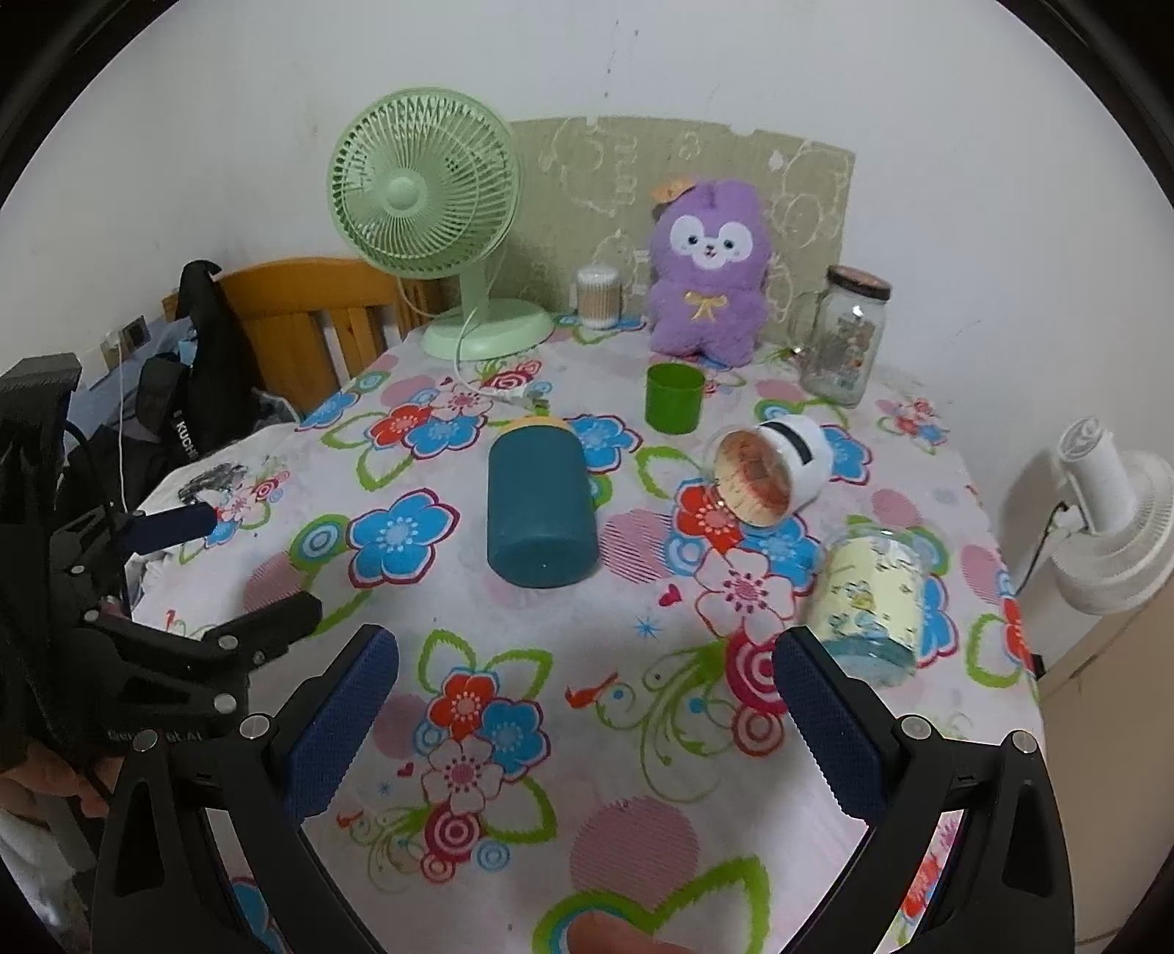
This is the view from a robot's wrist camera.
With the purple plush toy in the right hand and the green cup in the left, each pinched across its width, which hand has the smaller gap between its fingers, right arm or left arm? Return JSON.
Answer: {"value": "left arm"}
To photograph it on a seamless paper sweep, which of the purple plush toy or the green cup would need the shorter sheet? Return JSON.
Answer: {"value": "the green cup"}
